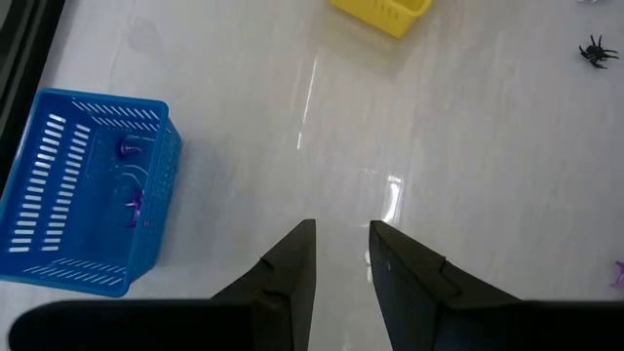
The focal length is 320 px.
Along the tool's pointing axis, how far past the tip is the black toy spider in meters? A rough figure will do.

0.23

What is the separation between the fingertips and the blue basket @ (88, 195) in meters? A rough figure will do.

0.29

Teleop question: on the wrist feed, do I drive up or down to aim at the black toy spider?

up

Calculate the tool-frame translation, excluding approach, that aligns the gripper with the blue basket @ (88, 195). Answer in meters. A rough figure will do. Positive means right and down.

-0.22, 0.06

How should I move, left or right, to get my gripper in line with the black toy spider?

right

